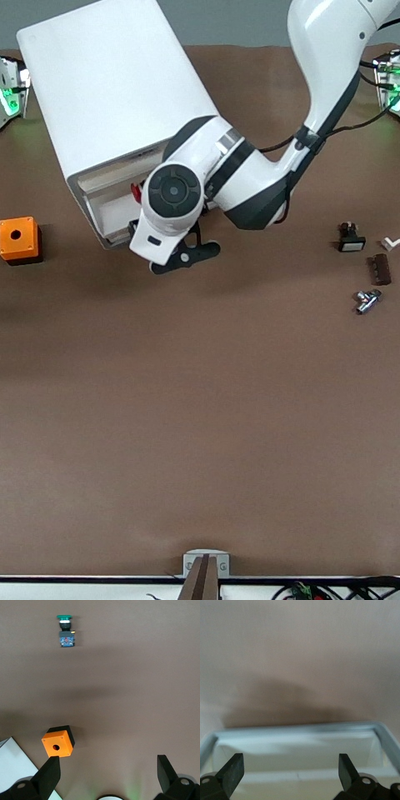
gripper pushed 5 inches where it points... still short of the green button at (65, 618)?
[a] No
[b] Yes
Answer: b
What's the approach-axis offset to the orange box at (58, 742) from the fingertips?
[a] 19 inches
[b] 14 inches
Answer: b
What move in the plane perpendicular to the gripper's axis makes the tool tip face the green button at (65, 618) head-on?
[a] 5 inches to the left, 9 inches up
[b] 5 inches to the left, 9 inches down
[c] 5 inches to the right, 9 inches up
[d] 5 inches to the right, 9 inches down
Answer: a
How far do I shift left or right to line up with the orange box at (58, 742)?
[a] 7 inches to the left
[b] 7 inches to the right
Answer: a
